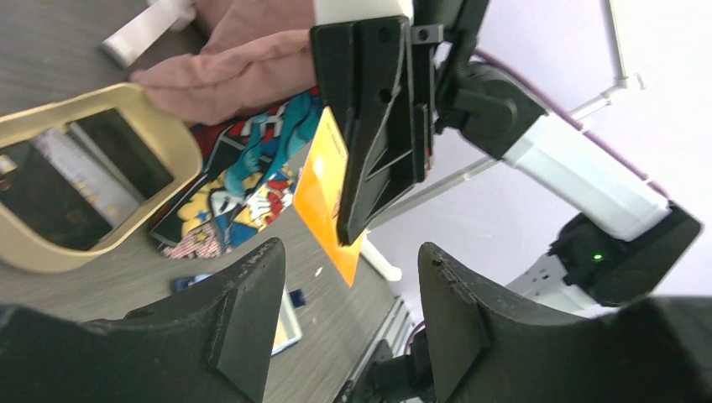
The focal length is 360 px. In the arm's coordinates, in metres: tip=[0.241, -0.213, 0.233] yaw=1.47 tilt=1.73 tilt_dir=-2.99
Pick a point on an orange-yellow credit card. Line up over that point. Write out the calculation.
Orange-yellow credit card: pixel (317, 195)
Going straight down, the gripper lands at: (46, 400)
Offset right in the image ~ -0.019 m (as if seen from straight overhead; perspective puts the point's pixel right of the landing spot)
Offset up in the image ~ 0.018 m
Image right, in the arm's axes = (cos(yaw), sin(yaw)) = (cos(1.47), sin(1.47)) = (0.101, 0.995)
Image up, in the arm's axes = (-sin(yaw), cos(yaw)) = (-0.995, 0.101)
Move = offset right * image right + offset up * image up = -0.019 * (0.101, 0.995) + 0.018 * (-0.995, 0.101) = (-0.020, -0.017) m
Target = tip + move = (0.241, -0.213) + (-0.020, -0.017) = (0.221, -0.230) m
Length of the move = sqrt((-0.020)**2 + (-0.017)**2) = 0.026 m
Already lined up (within 0.02 m)? 0.026 >= 0.02, so no
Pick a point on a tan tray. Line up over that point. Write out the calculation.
Tan tray: pixel (28, 251)
Going straight down, the gripper lands at: (46, 400)
Offset right in the image ~ -0.067 m
Offset up in the image ~ 0.050 m
Image right, in the arm's axes = (cos(yaw), sin(yaw)) = (cos(1.47), sin(1.47)) = (0.101, 0.995)
Image up, in the arm's axes = (-sin(yaw), cos(yaw)) = (-0.995, 0.101)
Move = offset right * image right + offset up * image up = -0.067 * (0.101, 0.995) + 0.050 * (-0.995, 0.101) = (-0.057, -0.062) m
Target = tip + move = (0.241, -0.213) + (-0.057, -0.062) = (0.184, -0.275) m
Length of the move = sqrt((-0.057)**2 + (-0.062)**2) = 0.084 m
Already lined up (within 0.02 m)? 0.084 >= 0.02, so no
